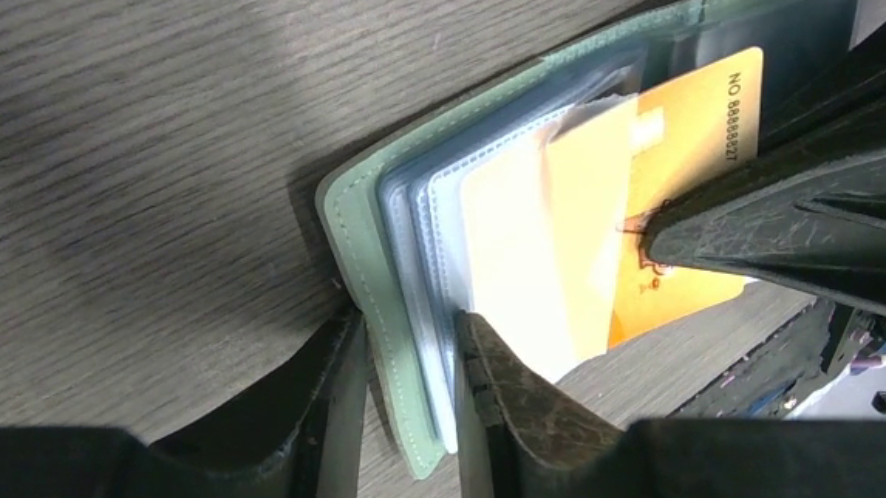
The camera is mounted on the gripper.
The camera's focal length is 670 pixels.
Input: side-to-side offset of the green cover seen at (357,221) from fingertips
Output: Just about 8 mm to the left.
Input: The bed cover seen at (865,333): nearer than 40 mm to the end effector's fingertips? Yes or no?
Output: I can't tell, because I don't see any bed cover.
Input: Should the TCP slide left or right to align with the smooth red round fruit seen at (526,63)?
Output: This photo doesn't show any smooth red round fruit.
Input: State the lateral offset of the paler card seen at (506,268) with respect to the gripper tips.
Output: Estimate: 24 mm to the right.
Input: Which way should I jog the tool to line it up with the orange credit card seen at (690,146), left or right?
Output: Going by the photo, right.
